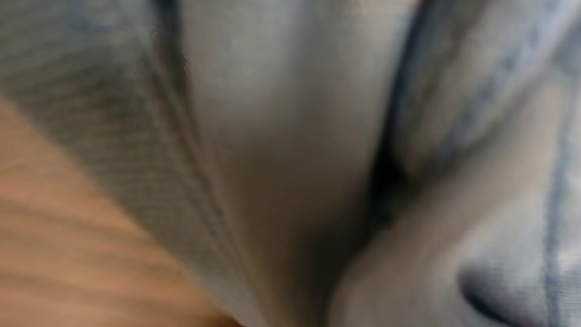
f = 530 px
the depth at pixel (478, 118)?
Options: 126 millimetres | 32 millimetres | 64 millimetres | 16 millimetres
64 millimetres

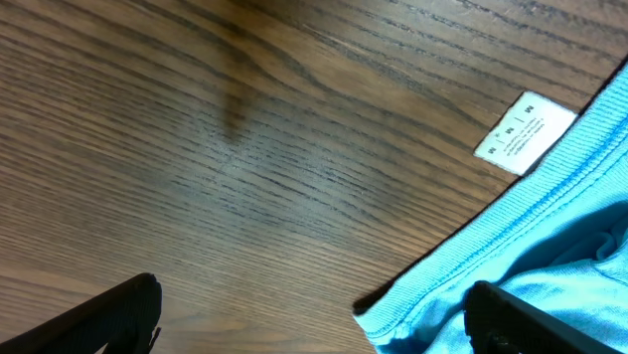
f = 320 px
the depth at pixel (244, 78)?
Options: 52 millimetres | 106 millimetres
106 millimetres

